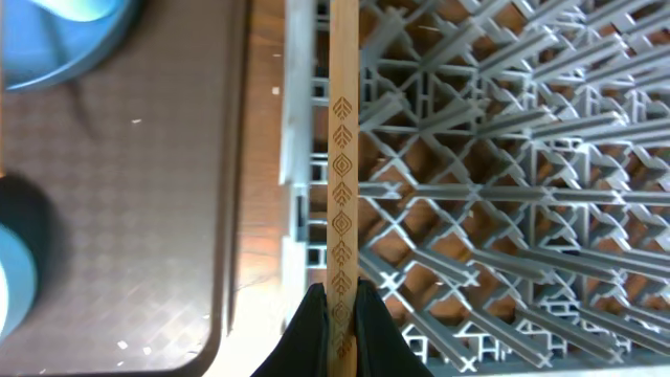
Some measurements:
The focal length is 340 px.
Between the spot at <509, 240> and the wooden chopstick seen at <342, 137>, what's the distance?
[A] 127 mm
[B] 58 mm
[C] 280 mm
[C]
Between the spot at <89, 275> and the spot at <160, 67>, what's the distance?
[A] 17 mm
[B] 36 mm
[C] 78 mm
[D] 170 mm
[D]
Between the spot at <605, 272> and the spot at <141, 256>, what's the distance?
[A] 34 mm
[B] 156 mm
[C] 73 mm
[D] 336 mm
[D]
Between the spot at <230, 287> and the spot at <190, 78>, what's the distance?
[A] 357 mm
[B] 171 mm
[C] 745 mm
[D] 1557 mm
[B]
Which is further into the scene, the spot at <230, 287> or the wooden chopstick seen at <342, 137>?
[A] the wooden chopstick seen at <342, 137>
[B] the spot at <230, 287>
[B]
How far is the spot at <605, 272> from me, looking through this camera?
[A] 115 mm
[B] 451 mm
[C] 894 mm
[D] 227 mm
[D]
